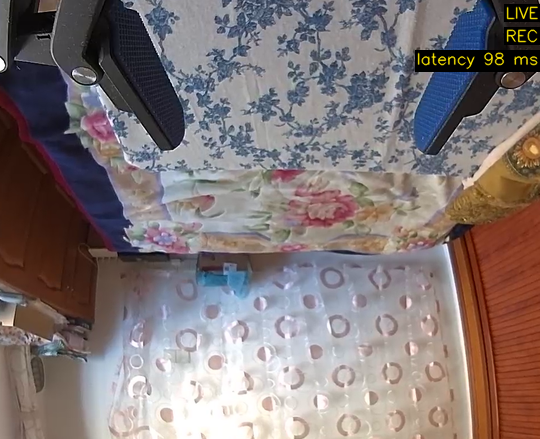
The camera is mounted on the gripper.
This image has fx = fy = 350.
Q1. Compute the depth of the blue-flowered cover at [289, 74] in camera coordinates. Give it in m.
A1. 0.38

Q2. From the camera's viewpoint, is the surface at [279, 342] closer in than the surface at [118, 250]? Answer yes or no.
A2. No

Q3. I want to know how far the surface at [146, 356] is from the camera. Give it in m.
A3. 1.90

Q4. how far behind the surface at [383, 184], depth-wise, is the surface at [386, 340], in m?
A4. 0.99

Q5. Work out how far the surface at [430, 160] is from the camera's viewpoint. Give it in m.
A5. 0.52

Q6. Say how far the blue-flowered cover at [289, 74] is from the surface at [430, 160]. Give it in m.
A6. 0.29

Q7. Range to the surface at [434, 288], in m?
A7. 2.21

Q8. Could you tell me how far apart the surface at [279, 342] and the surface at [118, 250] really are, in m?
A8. 1.11

